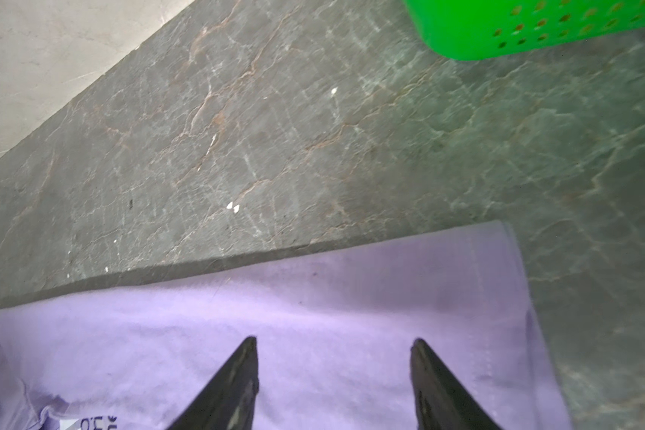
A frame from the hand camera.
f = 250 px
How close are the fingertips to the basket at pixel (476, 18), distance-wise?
roughly 132 millimeters
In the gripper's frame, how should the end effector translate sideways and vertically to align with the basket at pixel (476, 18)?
57 millimeters to the right, then 104 millimeters up
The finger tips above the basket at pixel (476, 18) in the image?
no
